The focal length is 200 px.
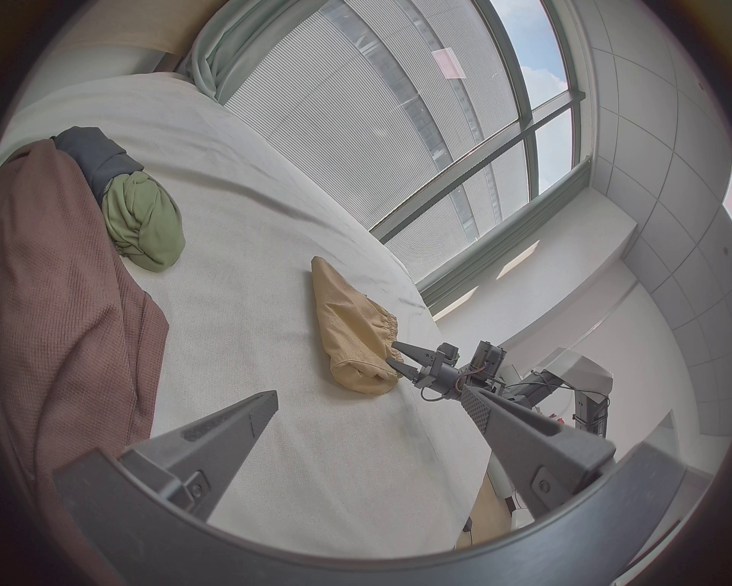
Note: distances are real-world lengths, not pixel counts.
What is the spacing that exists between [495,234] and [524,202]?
0.57 metres

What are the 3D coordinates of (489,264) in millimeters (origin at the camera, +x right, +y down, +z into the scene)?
(1358, -312, 1936)

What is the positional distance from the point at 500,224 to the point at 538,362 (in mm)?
1729

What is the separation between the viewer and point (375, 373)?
1.053 ft

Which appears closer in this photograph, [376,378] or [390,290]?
[376,378]

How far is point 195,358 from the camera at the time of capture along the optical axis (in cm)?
14.9

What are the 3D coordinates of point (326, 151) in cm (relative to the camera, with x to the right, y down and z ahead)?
(-22.9, -82.3, 98.6)

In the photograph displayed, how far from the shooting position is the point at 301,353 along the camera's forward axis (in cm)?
26.9

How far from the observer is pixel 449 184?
124.4cm

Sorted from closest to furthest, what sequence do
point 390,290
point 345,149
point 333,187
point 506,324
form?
point 390,290, point 345,149, point 333,187, point 506,324

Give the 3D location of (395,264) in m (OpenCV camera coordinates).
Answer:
(0.207, -0.200, 1.352)

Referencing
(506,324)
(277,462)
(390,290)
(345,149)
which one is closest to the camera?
(277,462)

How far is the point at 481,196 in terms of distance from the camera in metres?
1.42

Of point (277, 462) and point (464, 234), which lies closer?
point (277, 462)

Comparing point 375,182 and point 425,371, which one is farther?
point 375,182

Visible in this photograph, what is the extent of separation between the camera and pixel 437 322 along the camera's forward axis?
2.17 meters

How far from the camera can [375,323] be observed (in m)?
0.45

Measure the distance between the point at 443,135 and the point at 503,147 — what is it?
1.627 ft

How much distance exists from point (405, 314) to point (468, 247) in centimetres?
138.6

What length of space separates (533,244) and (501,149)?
1.18 meters

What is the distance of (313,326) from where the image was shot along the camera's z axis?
0.32 m

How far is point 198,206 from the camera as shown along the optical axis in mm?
239

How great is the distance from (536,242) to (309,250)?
241.3 centimetres
